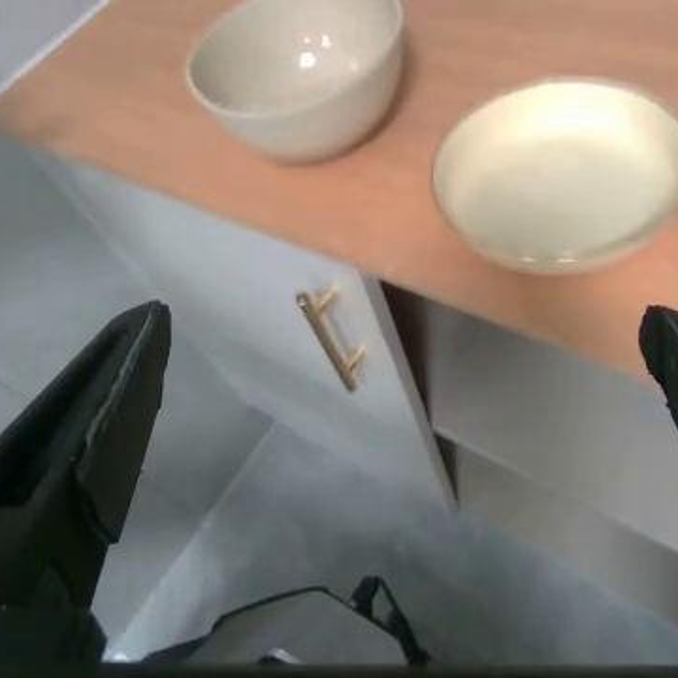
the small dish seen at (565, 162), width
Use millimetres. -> About 137 millimetres
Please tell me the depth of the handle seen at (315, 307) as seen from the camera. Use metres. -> About 0.480 metres
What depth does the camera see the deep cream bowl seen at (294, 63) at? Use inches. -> About 18.2 inches
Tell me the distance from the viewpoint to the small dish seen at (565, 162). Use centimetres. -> About 37.3 centimetres
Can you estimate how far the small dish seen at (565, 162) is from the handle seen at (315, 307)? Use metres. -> About 0.210 metres
